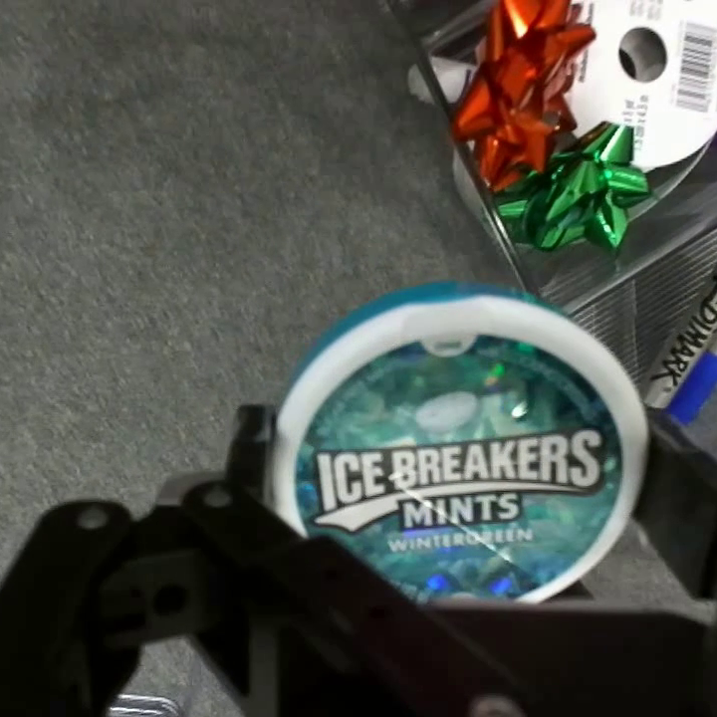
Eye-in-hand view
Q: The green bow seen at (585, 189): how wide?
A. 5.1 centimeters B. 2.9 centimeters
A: A
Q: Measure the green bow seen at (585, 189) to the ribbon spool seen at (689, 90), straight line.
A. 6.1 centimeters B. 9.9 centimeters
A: A
